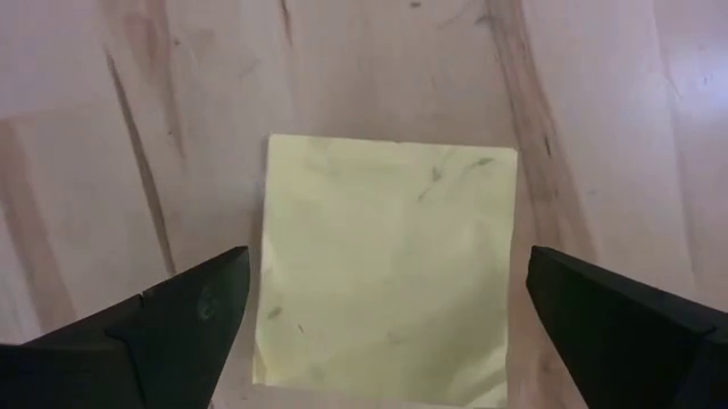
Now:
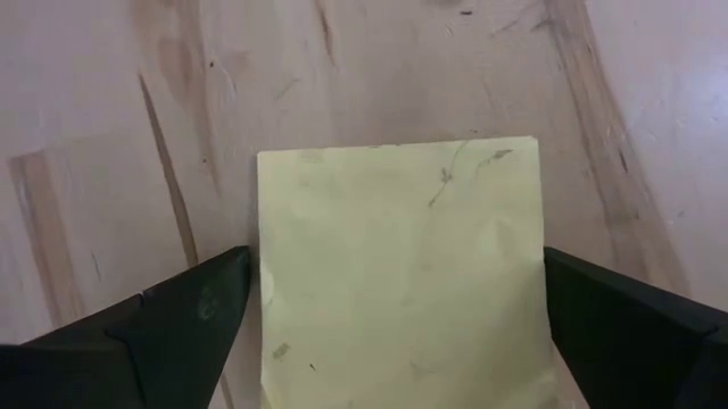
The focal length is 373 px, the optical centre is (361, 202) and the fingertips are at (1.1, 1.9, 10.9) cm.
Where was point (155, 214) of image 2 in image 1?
[122, 180]
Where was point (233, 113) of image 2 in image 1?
[199, 94]
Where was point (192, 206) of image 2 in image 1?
[158, 172]
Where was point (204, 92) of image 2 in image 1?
[168, 69]
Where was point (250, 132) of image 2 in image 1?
[214, 110]
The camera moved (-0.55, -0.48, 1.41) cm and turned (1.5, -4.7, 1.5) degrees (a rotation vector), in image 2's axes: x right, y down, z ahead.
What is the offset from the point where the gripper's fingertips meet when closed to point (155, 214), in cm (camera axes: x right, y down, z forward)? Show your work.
In image 1: (122, 180)
Lens distortion: small
With the camera's turn undone = (122, 180) rotated by (-1.5, 4.7, -1.5) degrees = (163, 196)
Disparity in y = 196 - 214 = -18 px
Pixels from centre = 196 - 202 = -6 px
Depth = (focal length × move down - pixels from centre × move ahead) / disparity = (373 × (-0.48) - (-6) × 1.41) / (-18) = (-179.04 - (-8.46)) / (-18) = -170.58 / (-18) = 9.5 cm
Right of the camera = (x - centre x) × depth / focal length = (155 - 361) × 9.5 / 373 = -5.2 cm
Down from the camera = (y - centre y) × depth / focal length = (214 - 202) × 9.5 / 373 = 0.3 cm
From the fingertips = (right, down, depth) - fingertips = (-5.2, 0.3, 9.5) - (1.1, 1.9, 10.9) = (-6.3, -1.6, -1.4) cm
If I closed now, would that point be between the fingertips? no
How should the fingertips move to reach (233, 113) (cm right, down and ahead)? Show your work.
In image 1: (199, 94)
Lens distortion: small
With the camera's turn undone = (199, 94) rotated by (-1.5, 4.7, -1.5) degrees = (233, 111)
Disparity in y = 111 - 113 = -2 px, too small to triangulate
Depth ≈ 8.9 cm
Right of the camera = (x - centre x) × depth / focal length = (233 - 361) × 8.9 / 373 = -3.1 cm
Down from the camera = (y - centre y) × depth / focal length = (113 - 202) × 8.9 / 373 = -2.1 cm
From the fingertips = (right, down, depth) - fingertips = (-3.1, -2.1, 8.9) - (1.1, 1.9, 10.9) = (-4.2, -4.0, -2.0) cm
If I closed now, would that point be between the fingertips? no
